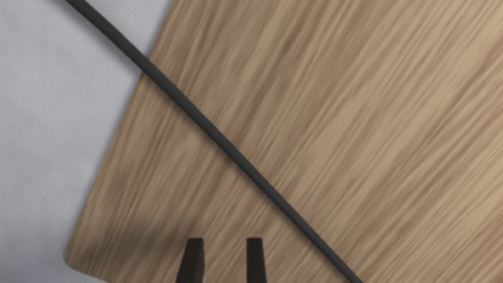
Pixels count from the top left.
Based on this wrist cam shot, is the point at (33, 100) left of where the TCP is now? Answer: Yes.
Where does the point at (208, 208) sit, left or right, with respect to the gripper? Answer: Looks like left.
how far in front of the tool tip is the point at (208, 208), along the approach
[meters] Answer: Approximately 0.032m.
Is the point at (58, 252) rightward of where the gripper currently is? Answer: No.
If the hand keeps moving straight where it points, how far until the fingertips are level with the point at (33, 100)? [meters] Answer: 0.029m from the fingertips.
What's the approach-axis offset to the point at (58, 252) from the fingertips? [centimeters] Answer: 3.4cm or so.
